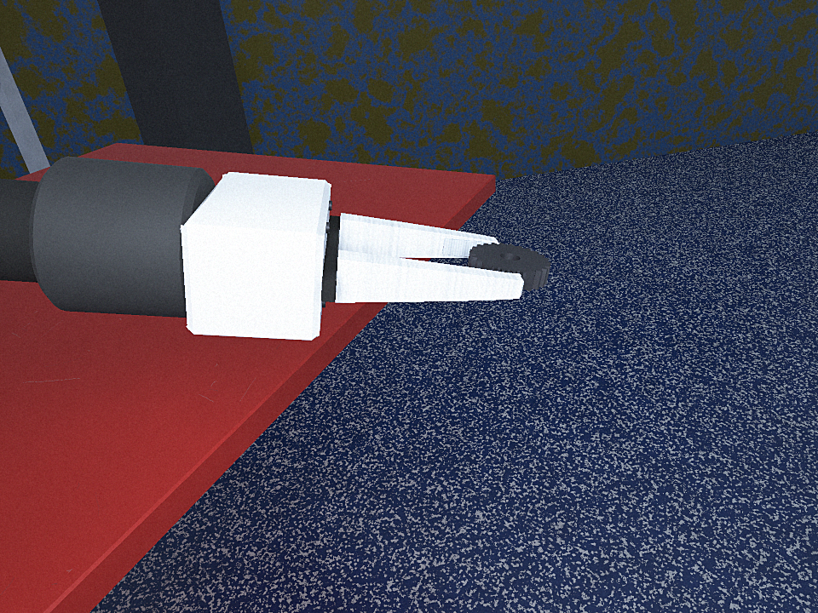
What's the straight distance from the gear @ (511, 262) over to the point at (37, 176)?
117.1 cm
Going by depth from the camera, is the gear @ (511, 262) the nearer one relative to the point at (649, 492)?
yes
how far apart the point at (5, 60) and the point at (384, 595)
249.0 cm
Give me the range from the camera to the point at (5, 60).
230.1 cm
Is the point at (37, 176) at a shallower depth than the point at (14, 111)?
yes
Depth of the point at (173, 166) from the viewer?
25.7 cm
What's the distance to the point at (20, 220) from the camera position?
24.0 cm
